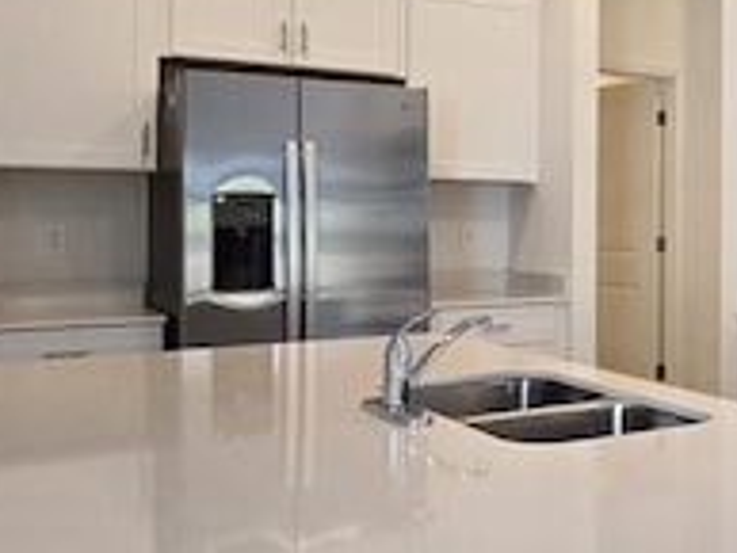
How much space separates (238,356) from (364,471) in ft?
3.97

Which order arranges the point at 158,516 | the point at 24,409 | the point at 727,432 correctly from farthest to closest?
the point at 24,409, the point at 727,432, the point at 158,516

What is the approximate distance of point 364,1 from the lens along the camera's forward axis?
4448mm

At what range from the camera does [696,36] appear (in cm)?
535

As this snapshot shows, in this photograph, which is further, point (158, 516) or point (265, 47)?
point (265, 47)

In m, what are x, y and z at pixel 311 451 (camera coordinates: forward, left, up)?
(1.76, 0.07, -0.26)

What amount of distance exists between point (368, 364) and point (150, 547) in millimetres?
1324

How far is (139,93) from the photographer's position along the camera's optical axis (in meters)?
4.23

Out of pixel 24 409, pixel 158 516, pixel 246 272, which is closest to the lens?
pixel 158 516

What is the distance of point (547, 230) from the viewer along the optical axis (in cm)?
468

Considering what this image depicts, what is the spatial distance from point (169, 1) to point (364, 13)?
686mm

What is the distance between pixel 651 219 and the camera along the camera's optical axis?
5.71 metres

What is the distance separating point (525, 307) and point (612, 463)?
2.86 m

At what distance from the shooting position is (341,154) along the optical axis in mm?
4063

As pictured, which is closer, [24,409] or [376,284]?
[24,409]

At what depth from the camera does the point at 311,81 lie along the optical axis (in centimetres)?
402

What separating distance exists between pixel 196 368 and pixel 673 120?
3.51 m

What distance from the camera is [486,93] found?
464 cm

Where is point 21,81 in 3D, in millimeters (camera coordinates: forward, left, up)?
(4148, 1074, 652)

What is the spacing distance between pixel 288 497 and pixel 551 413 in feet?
2.32

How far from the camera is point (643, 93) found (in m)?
5.68

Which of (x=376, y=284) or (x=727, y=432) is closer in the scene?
(x=727, y=432)

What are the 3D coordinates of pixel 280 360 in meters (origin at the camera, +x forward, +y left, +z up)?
(2.70, 0.17, -0.18)
